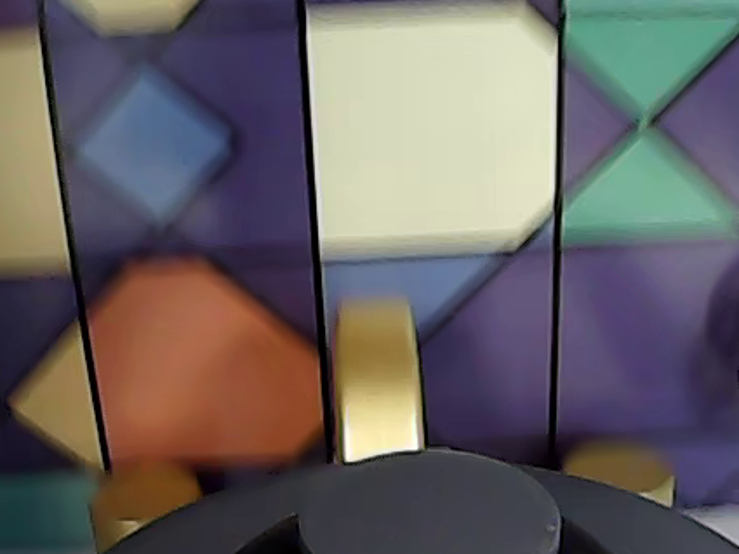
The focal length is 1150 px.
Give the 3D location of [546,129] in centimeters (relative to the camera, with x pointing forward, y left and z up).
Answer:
(27.6, -4.3, 3.6)

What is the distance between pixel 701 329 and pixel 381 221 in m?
0.091

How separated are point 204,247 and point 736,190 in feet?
0.442

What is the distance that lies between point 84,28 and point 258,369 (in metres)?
0.097

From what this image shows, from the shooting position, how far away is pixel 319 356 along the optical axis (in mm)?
300

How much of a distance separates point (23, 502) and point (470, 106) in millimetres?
165

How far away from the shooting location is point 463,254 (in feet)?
0.946

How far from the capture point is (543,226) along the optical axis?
287 mm

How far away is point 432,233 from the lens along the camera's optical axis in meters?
0.286

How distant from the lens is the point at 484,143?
27.7cm

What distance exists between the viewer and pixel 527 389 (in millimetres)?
306

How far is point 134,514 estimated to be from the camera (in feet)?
0.920

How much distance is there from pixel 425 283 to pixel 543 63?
2.48 inches

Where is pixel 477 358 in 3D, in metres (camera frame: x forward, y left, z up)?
(0.301, -0.028, -0.022)

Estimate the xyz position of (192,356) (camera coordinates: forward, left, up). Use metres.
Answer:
(0.299, 0.046, -0.021)

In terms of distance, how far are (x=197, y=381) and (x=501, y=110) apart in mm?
106

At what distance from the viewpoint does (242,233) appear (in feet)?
0.936

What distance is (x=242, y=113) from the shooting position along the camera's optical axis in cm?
27.3
